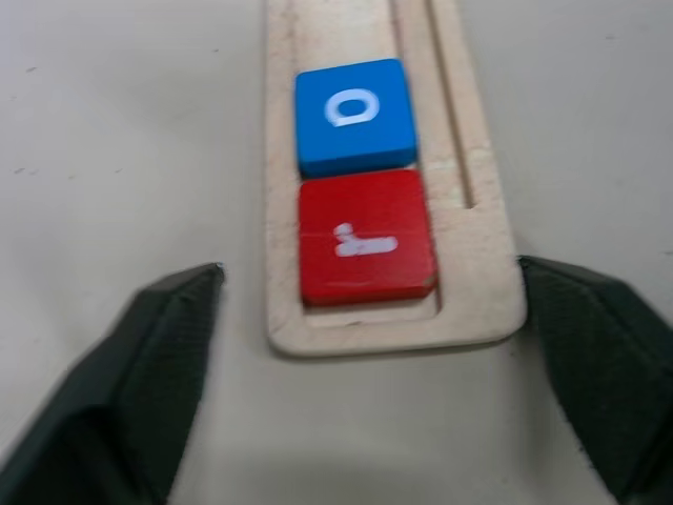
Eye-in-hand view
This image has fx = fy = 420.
- Does the spot at pixel (566, 295) appear deeper in the image than the spot at pixel (345, 194)? Reply YES or NO.
- NO.
- Depth to the spot at pixel (274, 325), please. In cm, please. No need to be exact. Tell me briefly.
- Somewhere near 9cm.
- Does the spot at pixel (260, 239) lie beyond 5cm of the camera? Reply YES or NO.
- YES.
- Camera-to-spot at pixel (346, 315) range, in cm? No need to be exact. Tell me briefly.
- Close to 9cm.
- From the camera, how far is the spot at pixel (355, 426), in cm? No need to be exact. Tell me briefly.
- It's roughly 9cm from the lens.
- Please estimate how far the spot at pixel (260, 239) lies from the spot at pixel (355, 426). In cm, please. No need to be exact. Tell me briefly.
- 5cm or so.
